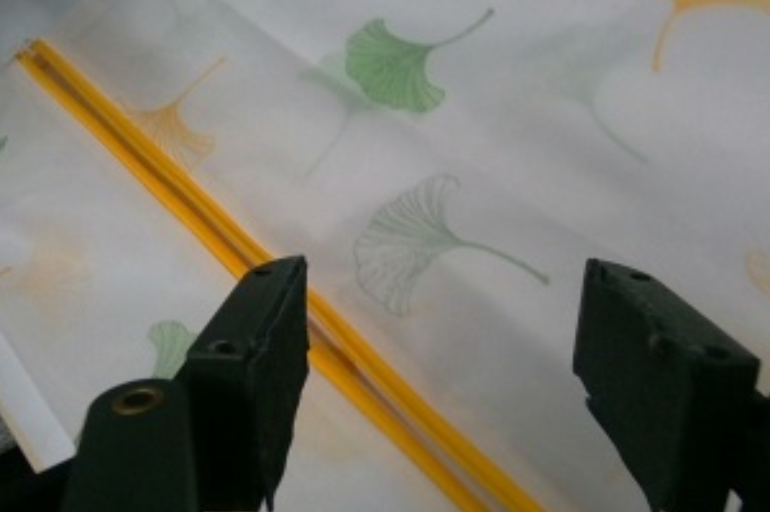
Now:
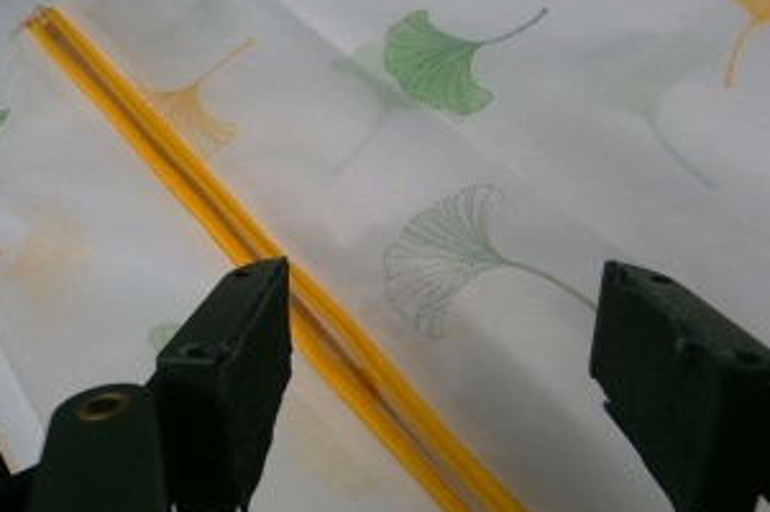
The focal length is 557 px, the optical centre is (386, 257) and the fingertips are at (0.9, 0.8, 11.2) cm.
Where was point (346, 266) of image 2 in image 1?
[321, 257]
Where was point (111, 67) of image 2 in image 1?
[97, 92]
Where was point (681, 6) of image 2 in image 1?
out of view
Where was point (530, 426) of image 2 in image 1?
[490, 389]
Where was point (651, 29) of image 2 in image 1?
[586, 22]
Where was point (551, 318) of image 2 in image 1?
[503, 291]
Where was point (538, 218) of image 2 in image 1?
[490, 202]
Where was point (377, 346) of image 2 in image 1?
[352, 327]
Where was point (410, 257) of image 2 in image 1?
[377, 245]
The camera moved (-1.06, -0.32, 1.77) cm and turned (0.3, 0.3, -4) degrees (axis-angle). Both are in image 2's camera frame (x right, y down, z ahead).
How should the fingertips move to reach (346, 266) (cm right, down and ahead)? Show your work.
Match in image 1: (321, 257)
Lens distortion: small
Corrected for the turn = (321, 257) rotated by (-0.3, -0.3, 4) degrees = (318, 255)
Disparity in x = 318 - 346 = -28 px
Pixels from centre = 318 - 386 = -68 px
Depth = (focal length * move right - pixels from centre * move ahead) / disparity = (557 * (-1.06) - (-68) * 1.77) / (-28) = (-590.42 - (-120.36)) / (-28) = -470.06 / (-28) = 16.8 cm
Right of the camera = (x - centre x) * depth / focal length = (346 - 386) * 16.8 / 557 = -1.2 cm
Down from the camera = (y - centre y) * depth / focal length = (266 - 257) * 16.8 / 557 = 0.3 cm
From the fingertips = (right, down, depth) - fingertips = (-1.2, 0.3, 16.8) - (0.9, 0.8, 11.2) = (-2.1, -0.5, 5.6) cm
Is that point where the fingertips would close? no
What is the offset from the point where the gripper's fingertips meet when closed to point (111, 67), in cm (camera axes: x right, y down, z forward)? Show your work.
Match in image 1: (97, 92)
Lens distortion: small
Corrected for the turn = (97, 92) rotated by (-0.3, -0.3, 4) degrees = (106, 75)
Disparity in y = 75 - 67 = 8 px, too small to triangulate
Estimated depth ≈ 21.9 cm
Right of the camera = (x - centre x) * depth / focal length = (111 - 386) * 21.9 / 557 = -10.8 cm
Down from the camera = (y - centre y) * depth / focal length = (67 - 257) * 21.9 / 557 = -7.5 cm
From the fingertips = (right, down, depth) - fingertips = (-10.8, -7.5, 21.9) - (0.9, 0.8, 11.2) = (-11.7, -8.3, 10.7) cm
Is that point where the fingertips would close? no
